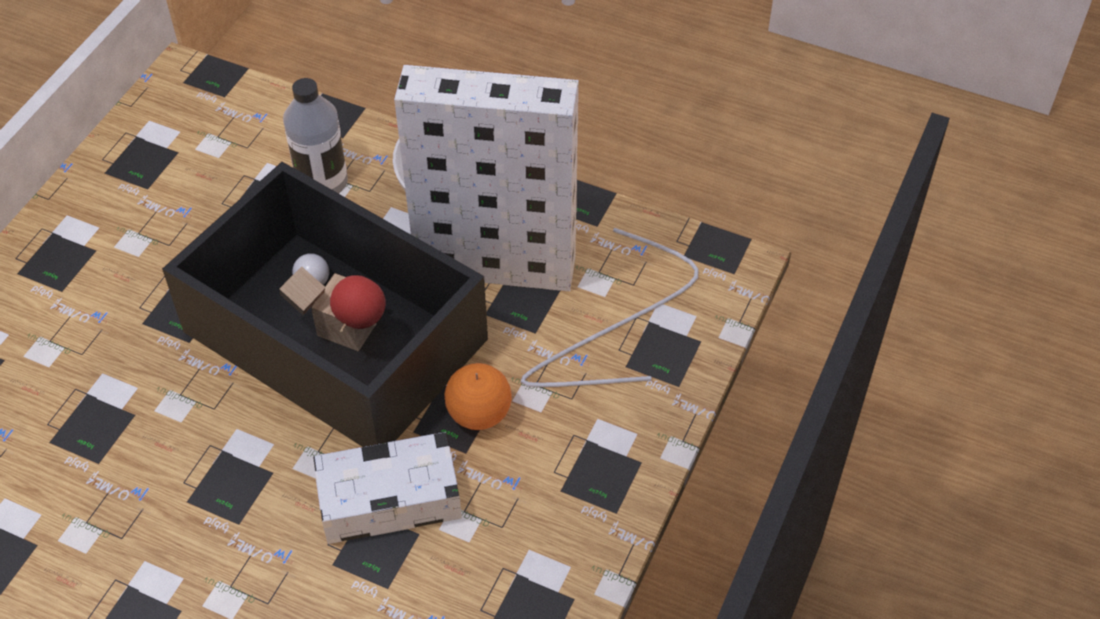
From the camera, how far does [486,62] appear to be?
2959 millimetres

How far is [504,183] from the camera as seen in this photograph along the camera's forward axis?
1.631 metres

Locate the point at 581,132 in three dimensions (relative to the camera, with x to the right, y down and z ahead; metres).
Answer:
(0.061, -0.342, 2.841)

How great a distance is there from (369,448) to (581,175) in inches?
50.54

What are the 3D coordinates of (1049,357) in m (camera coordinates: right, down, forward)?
(0.855, 0.081, 2.518)

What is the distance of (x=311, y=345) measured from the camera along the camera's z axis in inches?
67.77

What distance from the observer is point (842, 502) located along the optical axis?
234.7 cm

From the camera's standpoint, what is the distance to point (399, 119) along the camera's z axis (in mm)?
1570

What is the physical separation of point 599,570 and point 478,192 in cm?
43.9

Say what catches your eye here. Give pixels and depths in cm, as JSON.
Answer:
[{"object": "bottle", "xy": [315, 136], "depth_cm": 177.2}, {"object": "block", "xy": [302, 291], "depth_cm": 165.8}]

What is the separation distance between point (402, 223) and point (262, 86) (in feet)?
1.039

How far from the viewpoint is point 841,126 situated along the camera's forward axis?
284.8cm

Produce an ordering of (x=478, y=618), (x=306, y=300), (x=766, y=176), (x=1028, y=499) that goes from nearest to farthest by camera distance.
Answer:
(x=478, y=618), (x=306, y=300), (x=1028, y=499), (x=766, y=176)

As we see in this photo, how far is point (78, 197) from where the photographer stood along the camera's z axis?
73.44 inches

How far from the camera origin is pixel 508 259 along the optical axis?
1.738 m

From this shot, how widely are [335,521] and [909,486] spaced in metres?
1.156

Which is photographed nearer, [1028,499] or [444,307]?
[444,307]

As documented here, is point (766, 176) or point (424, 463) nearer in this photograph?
point (424, 463)
